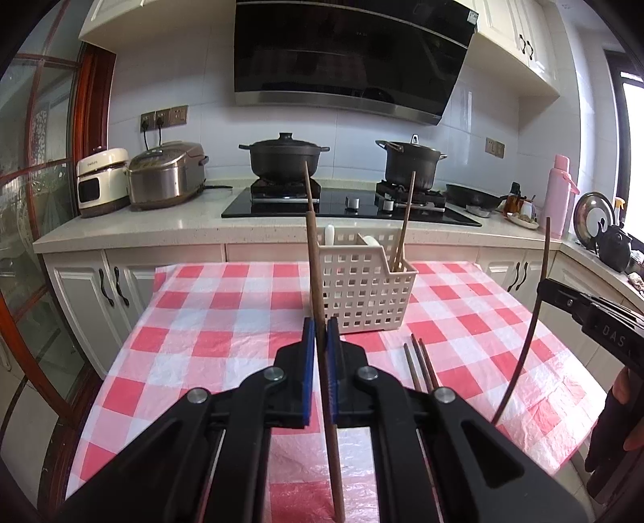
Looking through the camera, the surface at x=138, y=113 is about 771 mm away.
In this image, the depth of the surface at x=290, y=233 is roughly 541 mm.
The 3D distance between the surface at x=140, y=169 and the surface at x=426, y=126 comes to 1234 mm.
